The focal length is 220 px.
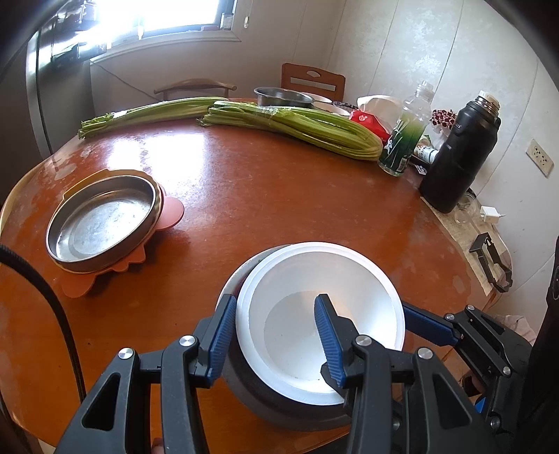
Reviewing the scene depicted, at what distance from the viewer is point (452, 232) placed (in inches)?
13.20

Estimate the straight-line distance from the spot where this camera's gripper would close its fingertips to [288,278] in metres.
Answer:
0.022

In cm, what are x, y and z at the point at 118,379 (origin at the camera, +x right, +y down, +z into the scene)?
(-5.9, 5.0, 5.1)

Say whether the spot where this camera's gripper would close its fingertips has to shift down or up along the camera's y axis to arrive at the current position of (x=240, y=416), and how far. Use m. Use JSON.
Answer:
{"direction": "down", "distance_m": 0.099}

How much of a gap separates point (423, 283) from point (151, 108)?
2.132 feet

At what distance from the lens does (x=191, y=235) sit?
22.2 centimetres

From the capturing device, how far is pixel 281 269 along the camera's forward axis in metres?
0.142

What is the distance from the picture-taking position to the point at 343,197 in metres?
0.316

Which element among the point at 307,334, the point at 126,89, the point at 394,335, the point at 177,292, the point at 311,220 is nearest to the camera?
the point at 394,335

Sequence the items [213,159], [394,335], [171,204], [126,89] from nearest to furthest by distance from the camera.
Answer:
[394,335]
[171,204]
[213,159]
[126,89]

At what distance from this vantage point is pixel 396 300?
12.8 cm

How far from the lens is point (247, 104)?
0.397 metres

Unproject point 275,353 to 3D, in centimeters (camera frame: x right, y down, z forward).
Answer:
(-0.1, 7.2, 12.9)

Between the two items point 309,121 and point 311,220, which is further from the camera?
point 309,121

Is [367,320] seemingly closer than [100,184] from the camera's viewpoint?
Yes

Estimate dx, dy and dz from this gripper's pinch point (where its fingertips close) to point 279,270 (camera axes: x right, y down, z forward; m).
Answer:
(0.001, -0.018, 0.011)

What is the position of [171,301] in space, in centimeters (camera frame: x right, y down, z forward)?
(-9.6, 5.2, 17.3)

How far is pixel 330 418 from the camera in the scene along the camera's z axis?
0.092 metres

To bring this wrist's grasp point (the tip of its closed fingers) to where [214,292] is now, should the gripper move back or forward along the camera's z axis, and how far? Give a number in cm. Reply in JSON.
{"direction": "forward", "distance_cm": 5.7}

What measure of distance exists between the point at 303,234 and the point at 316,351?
14.5 cm

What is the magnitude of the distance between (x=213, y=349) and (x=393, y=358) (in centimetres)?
7.3

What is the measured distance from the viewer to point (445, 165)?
0.314 metres

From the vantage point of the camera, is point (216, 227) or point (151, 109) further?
point (151, 109)

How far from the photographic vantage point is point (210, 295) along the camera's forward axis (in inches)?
7.26

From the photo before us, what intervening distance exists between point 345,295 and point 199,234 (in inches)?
6.37

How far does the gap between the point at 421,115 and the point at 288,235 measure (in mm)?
370

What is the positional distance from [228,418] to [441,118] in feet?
2.955
